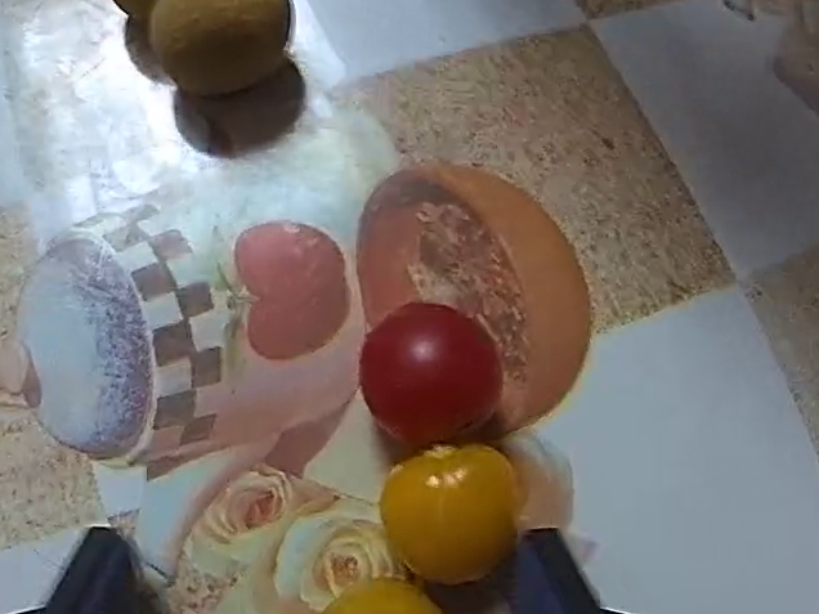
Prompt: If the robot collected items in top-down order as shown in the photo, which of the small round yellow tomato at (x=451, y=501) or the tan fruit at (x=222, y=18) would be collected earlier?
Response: The tan fruit

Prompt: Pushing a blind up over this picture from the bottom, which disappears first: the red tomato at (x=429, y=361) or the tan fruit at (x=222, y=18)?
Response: The red tomato

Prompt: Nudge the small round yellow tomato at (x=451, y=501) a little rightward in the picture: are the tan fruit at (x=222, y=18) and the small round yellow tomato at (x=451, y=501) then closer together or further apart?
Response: Further apart

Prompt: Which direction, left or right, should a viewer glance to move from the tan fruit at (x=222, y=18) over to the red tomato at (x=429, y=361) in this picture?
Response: Right

